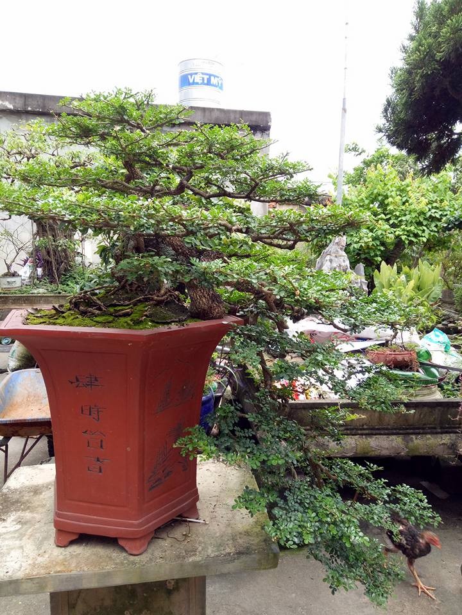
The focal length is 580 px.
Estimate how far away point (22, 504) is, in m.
2.48
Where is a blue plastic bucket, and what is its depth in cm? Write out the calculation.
Pixel: (207, 410)
Edges: (205, 428), (210, 391)
Size in the image = sqrt((210 - 205)^2 + (428 - 391)^2) = 37 px
Real size: about 24.9 cm
Distance = focal length * real size / size in the image = 580 * 24.9 / 37 = 390.3 cm
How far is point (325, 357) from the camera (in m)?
2.20
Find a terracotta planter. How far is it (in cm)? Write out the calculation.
Pixel: (393, 357)
Edges: (366, 355), (416, 359)
Size in the image = sqrt((416 - 366)^2 + (359 - 355)^2) = 50 px
Real size: about 33.3 cm
Distance = focal length * real size / size in the image = 580 * 33.3 / 50 = 386.3 cm
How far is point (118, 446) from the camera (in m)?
2.21
